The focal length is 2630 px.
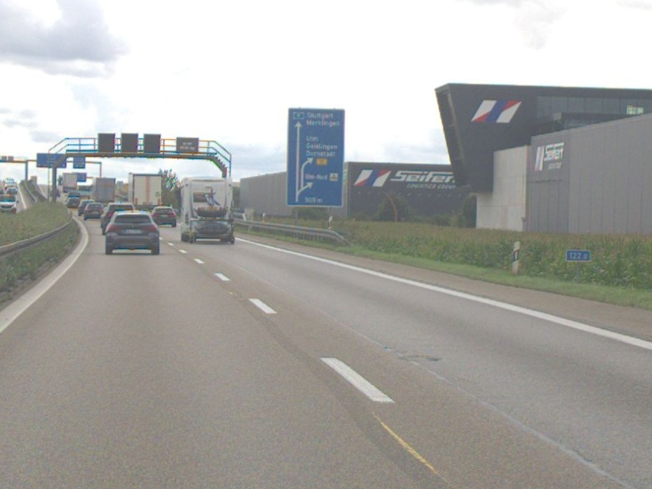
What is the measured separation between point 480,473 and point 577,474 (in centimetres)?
55

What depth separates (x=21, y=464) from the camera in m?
15.4

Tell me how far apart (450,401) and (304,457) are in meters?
4.93

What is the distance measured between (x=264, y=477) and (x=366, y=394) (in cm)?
654

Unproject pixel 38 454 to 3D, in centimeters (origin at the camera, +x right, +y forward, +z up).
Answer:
(-176, 1609, -128)

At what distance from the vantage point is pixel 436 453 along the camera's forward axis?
1652cm

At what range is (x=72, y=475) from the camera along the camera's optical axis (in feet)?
49.2

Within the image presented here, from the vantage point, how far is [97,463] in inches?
613

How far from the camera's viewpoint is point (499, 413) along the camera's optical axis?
19628 mm

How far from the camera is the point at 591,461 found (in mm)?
16125

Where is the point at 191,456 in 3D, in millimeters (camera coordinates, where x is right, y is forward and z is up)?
(-824, 16064, -1284)

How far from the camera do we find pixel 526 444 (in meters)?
17.3

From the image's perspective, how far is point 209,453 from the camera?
53.7ft

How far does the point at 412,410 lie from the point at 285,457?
3.78 metres

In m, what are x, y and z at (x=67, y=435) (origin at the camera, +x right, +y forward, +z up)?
(-1.72, 17.46, -1.27)

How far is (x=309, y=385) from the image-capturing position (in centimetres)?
2242

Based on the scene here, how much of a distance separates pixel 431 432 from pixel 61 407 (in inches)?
131
